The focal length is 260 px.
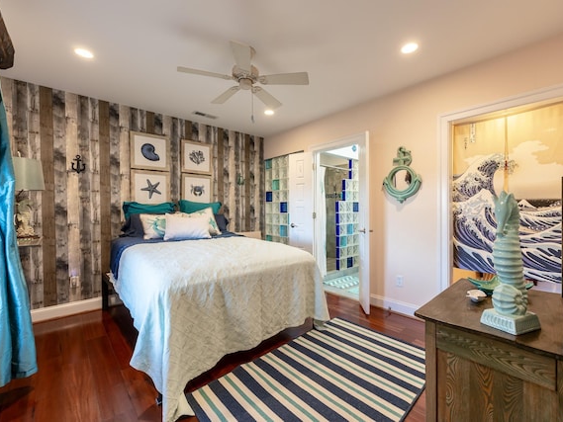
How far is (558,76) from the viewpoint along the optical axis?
6.12 ft

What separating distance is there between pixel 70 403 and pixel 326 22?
2945mm

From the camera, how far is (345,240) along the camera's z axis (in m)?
4.66

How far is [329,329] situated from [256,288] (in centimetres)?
99

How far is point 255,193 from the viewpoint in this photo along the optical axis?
15.3 feet

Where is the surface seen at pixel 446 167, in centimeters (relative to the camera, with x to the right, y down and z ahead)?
(160, -42, 245)

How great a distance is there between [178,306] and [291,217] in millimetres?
2685

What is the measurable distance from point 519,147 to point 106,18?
3.57m

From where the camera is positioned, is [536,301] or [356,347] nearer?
[536,301]

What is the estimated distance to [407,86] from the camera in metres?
2.68

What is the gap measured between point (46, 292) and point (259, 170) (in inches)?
130

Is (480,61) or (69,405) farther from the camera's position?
(480,61)

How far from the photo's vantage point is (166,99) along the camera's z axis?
10.1 feet

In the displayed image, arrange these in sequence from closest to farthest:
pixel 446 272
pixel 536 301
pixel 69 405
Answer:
pixel 536 301 → pixel 69 405 → pixel 446 272

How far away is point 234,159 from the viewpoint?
4.35 meters

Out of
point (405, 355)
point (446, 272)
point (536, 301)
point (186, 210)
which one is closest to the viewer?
point (536, 301)

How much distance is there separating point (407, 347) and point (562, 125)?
2335mm

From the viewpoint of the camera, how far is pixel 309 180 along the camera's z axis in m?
3.73

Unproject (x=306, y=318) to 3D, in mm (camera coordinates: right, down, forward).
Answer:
(240, 1036, 2466)

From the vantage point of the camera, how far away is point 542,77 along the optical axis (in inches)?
75.9

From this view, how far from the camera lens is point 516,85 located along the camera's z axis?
80.6 inches

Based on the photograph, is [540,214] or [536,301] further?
[540,214]

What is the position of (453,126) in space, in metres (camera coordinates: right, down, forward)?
(1.78, -0.87, 2.62)
